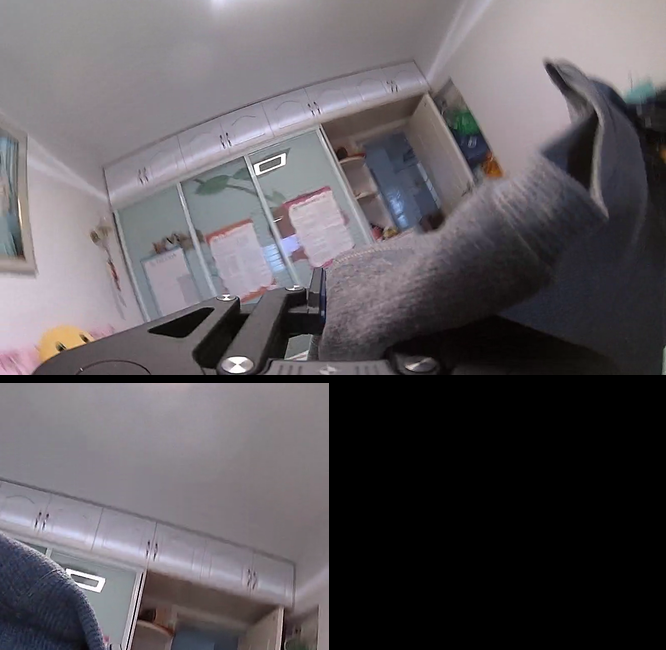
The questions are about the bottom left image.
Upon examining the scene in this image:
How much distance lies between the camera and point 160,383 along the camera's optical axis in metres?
1.990

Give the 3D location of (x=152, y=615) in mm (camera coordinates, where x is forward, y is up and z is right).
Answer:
(2724, -725, -80)

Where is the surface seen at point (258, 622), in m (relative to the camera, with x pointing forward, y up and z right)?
(3.110, -0.891, 0.829)

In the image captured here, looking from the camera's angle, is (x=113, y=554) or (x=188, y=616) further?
(x=188, y=616)

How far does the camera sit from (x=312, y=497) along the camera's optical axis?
8.135 ft

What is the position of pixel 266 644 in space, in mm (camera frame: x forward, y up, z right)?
(2767, -967, 821)

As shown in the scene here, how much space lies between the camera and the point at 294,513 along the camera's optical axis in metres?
2.649

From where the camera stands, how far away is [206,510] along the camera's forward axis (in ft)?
9.170

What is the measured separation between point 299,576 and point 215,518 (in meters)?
0.900

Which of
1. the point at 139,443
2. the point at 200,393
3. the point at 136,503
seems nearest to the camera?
the point at 200,393

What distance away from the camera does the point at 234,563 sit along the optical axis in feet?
9.665

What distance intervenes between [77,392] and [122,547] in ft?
3.829

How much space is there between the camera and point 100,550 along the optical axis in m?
2.673

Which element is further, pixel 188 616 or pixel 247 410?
pixel 188 616

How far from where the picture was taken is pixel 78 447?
246.0 cm

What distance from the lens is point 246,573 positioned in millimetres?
2938

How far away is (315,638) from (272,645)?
33.2 cm

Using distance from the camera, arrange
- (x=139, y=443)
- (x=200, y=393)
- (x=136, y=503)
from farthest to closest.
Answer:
(x=136, y=503), (x=139, y=443), (x=200, y=393)

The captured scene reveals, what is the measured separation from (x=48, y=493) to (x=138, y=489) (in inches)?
27.29

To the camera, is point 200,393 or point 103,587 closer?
point 200,393

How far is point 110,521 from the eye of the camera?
2.809 meters

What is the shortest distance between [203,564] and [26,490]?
1.458 meters

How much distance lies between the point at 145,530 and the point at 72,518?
0.553 meters
